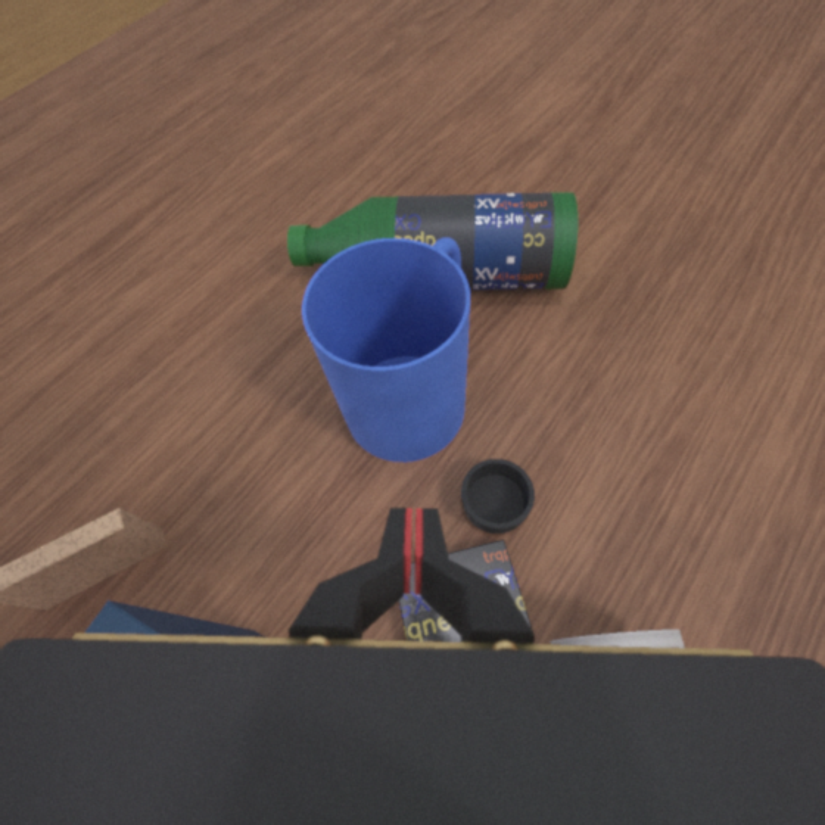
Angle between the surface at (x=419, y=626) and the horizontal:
0 deg
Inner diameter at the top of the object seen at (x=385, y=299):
0.08 m
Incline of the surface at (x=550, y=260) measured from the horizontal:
67 deg
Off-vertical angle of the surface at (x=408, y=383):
0 deg
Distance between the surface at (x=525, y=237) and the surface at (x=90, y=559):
0.33 m
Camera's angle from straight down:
28 deg
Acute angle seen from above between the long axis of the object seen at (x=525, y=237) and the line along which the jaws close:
2 deg
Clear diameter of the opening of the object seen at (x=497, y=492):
0.04 m
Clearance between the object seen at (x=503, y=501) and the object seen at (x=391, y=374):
0.03 m
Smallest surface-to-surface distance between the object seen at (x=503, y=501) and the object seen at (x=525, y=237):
0.13 m
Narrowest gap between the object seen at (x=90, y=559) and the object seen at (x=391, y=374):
0.13 m
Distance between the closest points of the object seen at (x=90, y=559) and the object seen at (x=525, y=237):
0.20 m
